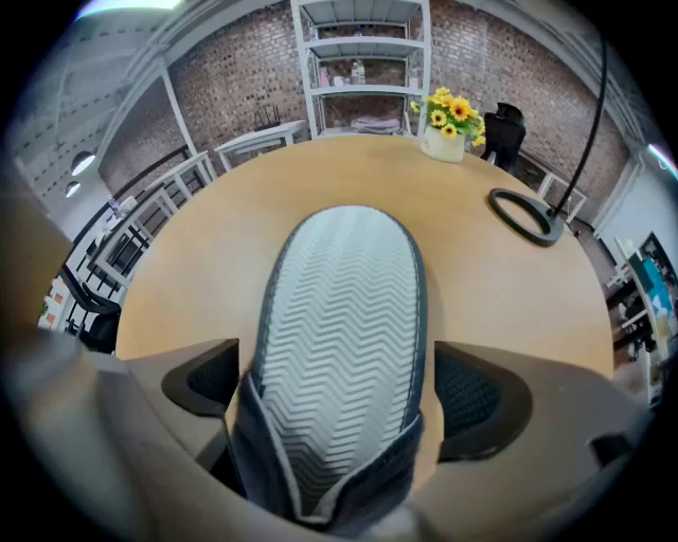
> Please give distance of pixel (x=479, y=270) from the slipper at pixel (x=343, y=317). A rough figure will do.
16 cm
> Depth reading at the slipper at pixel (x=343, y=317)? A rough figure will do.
9 cm
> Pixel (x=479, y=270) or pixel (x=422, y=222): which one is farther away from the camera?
Pixel (x=422, y=222)
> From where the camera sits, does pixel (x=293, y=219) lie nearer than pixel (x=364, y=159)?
Yes
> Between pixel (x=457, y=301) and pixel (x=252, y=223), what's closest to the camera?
Pixel (x=457, y=301)
